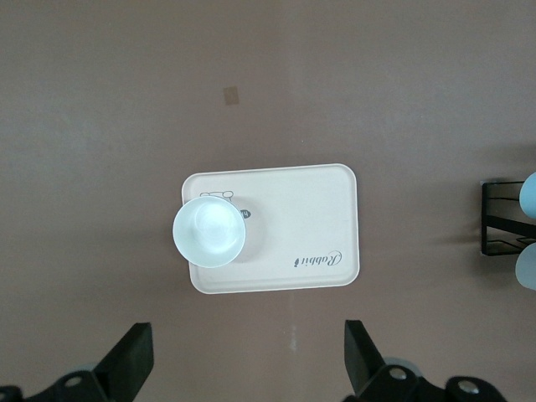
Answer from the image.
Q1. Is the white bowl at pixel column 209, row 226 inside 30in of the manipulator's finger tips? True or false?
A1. true

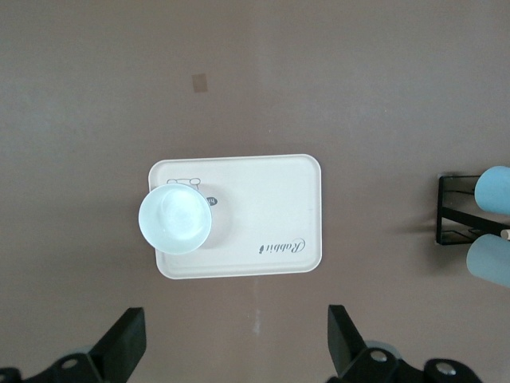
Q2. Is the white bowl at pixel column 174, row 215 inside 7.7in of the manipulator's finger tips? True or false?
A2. false

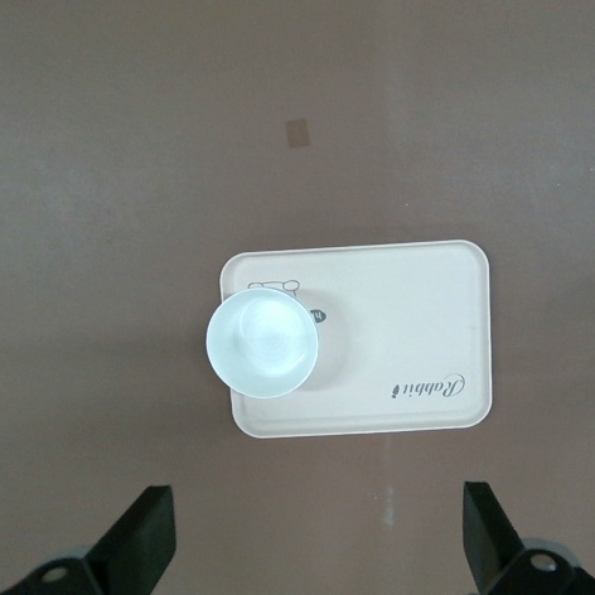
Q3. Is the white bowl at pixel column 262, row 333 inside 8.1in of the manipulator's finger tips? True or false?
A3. false

